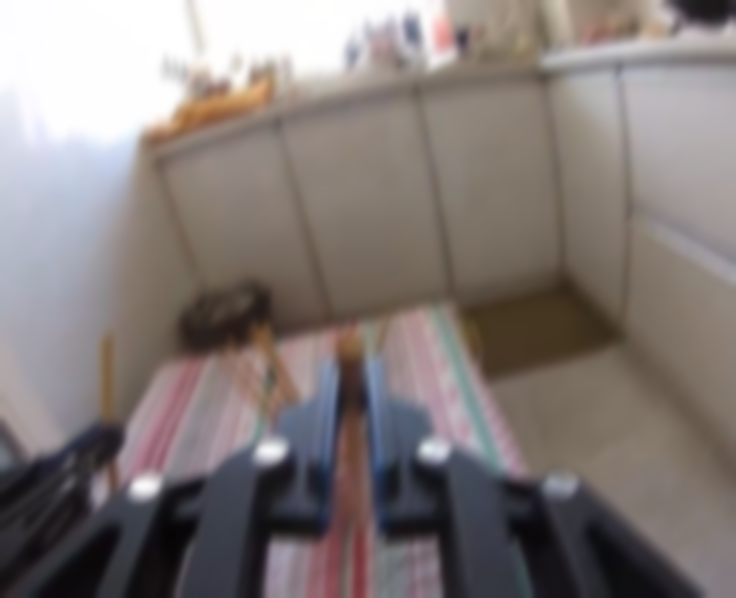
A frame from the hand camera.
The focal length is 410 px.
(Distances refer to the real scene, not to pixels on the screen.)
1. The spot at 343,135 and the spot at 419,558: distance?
Around 101.4 centimetres.
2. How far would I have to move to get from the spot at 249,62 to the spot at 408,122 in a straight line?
The distance is about 86.7 centimetres.
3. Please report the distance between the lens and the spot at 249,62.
That's 143.0 centimetres.
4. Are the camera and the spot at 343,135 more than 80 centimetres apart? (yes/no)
Yes
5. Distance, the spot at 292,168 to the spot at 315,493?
Around 111.9 centimetres.
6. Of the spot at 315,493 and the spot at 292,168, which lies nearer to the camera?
the spot at 315,493
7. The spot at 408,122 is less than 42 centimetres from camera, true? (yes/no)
No
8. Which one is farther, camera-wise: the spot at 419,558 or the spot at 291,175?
It would be the spot at 291,175.
